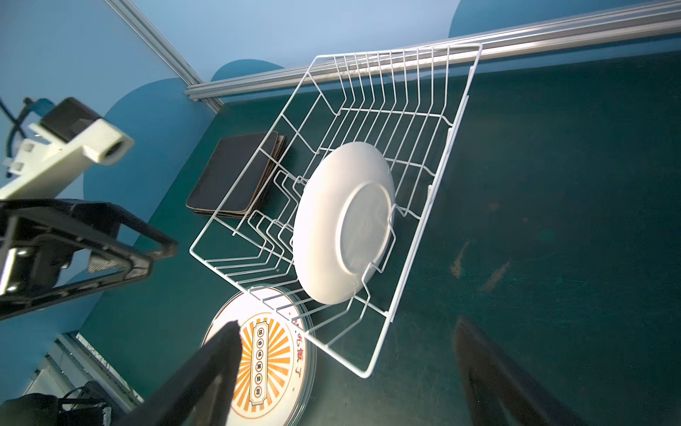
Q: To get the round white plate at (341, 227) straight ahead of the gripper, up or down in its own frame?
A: down
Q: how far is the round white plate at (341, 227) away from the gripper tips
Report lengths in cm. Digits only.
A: 16.3
